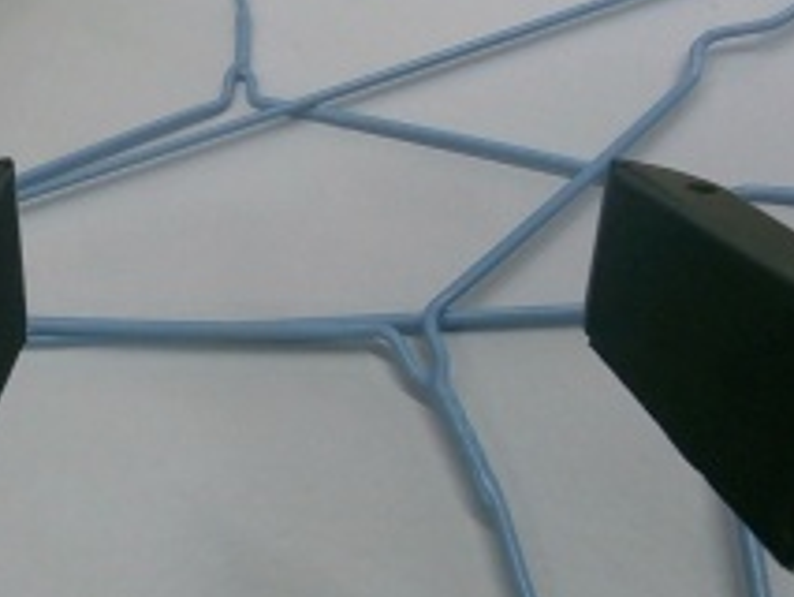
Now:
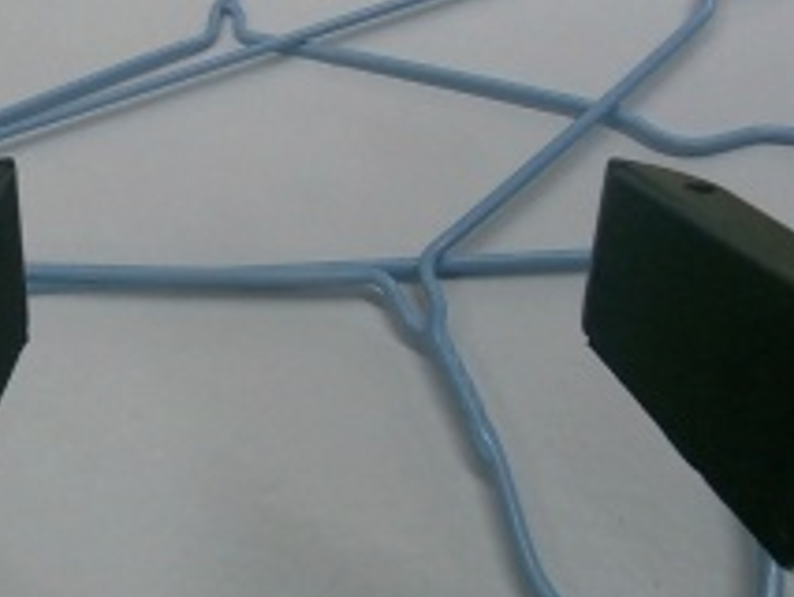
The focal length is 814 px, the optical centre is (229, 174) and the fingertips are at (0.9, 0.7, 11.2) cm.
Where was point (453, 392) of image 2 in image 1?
[455, 440]
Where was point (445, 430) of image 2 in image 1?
[448, 478]
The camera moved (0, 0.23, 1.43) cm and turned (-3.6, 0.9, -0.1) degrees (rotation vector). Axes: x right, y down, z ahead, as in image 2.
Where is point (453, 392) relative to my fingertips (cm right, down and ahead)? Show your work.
In image 1: (455, 440)
Lens distortion: small
Corrected for the turn = (455, 440) rotated by (3.6, -0.9, 0.1) degrees = (437, 384)
Parallax in x = 437 - 453 = -16 px
Pixels from centre = 437 - 229 = 208 px
Depth = (focal length · move right - pixels from centre · move ahead) / parallax = (814 · 0 - 208 · 1.43) / (-16) = (0 - 297.44) / (-16) = -297.44 / (-16) = 18.6 cm
Right of the camera = (x - centre x) · depth / focal length = (453 - 229) · 18.6 / 814 = 5.1 cm
Down from the camera = (y - centre y) · depth / focal length = (392 - 174) · 18.6 / 814 = 5.0 cm
Offset = (right, down, depth) - fingertips = (5.1, 5.0, 18.6) - (0.9, 0.7, 11.2) = (4.2, 4.3, 7.4) cm
Between the fingers? no
